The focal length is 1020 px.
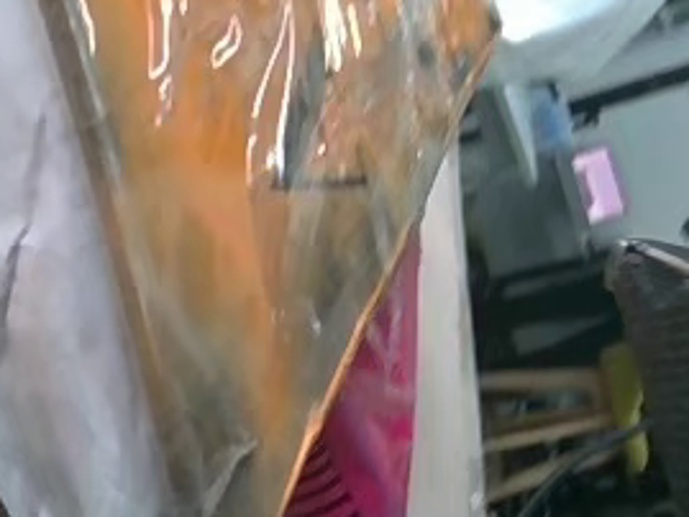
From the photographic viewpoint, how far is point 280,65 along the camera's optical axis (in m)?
0.103

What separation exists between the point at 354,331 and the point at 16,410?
52 mm

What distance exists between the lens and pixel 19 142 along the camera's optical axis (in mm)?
65

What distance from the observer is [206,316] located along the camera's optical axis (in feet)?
0.248

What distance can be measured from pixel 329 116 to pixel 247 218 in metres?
0.032

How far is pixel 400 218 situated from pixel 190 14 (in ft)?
0.190

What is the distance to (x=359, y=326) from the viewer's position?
11.7cm

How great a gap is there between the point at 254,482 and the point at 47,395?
19 millimetres

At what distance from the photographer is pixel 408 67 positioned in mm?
153

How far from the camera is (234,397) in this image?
78mm

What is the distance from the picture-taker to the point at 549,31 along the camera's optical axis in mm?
951

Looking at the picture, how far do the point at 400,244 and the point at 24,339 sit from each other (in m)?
0.073

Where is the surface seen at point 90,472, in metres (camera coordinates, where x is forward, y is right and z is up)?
(0.069, -0.018, -0.015)

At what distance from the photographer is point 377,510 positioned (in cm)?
18.0

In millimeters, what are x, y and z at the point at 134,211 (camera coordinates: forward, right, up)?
(69, -15, 3)

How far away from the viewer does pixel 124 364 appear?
0.069 metres

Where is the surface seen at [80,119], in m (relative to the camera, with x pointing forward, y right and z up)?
(0.066, -0.018, 0.009)
